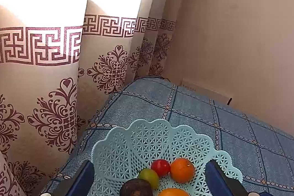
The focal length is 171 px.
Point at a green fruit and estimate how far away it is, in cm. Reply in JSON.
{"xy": [149, 178], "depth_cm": 22.0}
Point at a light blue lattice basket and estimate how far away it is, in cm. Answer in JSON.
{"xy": [150, 130], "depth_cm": 27.4}
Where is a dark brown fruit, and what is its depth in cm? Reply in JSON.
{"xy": [136, 192], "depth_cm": 19.7}
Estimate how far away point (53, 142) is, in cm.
25.6
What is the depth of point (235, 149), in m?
0.348
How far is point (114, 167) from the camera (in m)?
0.228
